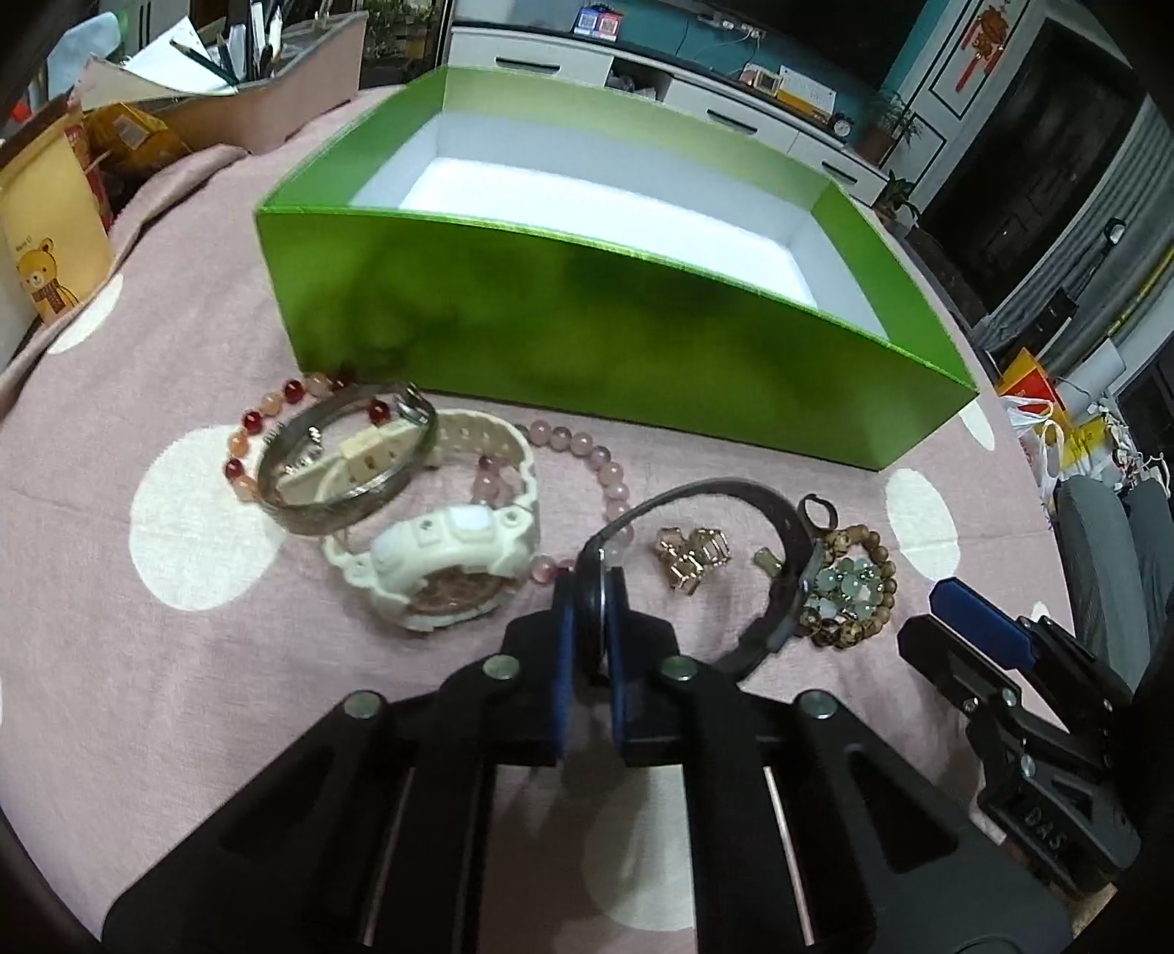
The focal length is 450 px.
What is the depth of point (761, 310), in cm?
11.8
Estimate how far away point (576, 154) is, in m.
0.24
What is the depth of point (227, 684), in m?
0.09
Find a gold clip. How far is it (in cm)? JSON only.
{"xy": [694, 558], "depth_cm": 14.0}
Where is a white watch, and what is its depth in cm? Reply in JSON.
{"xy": [441, 558], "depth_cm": 9.0}
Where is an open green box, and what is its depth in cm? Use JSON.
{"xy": [588, 346], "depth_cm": 13.5}
